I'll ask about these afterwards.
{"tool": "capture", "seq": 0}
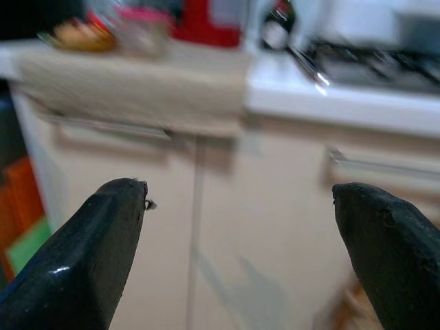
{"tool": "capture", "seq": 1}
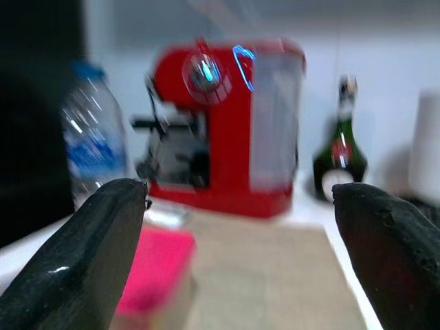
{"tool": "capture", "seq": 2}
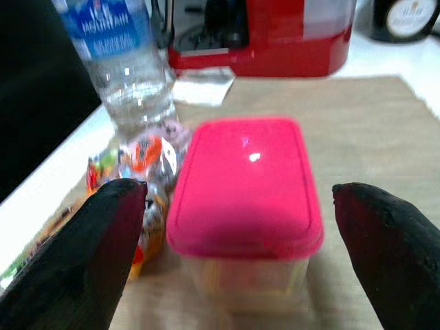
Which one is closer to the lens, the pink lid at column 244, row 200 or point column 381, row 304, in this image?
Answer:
point column 381, row 304
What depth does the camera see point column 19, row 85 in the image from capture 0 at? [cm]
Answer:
approx. 42.3 centimetres
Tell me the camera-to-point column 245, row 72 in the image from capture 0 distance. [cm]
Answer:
approx. 38.7 centimetres
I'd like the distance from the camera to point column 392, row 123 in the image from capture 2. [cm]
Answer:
approx. 27.5 centimetres
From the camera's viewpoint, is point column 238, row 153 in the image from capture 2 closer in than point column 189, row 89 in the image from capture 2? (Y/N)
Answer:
Y
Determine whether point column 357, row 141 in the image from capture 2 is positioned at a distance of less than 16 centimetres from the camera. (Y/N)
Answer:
N
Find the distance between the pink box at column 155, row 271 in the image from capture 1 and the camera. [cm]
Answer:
approx. 17.9 centimetres
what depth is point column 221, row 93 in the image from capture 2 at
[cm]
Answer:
approx. 35.5 centimetres
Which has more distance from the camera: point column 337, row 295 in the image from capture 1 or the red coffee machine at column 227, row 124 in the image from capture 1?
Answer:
the red coffee machine at column 227, row 124 in the image from capture 1
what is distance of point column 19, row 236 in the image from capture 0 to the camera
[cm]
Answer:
approx. 52.3 centimetres
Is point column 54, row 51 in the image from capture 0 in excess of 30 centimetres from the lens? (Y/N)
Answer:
Y
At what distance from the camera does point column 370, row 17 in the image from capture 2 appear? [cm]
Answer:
approx. 45.7 centimetres
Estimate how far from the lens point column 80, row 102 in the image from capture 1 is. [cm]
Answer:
approx. 27.4 centimetres
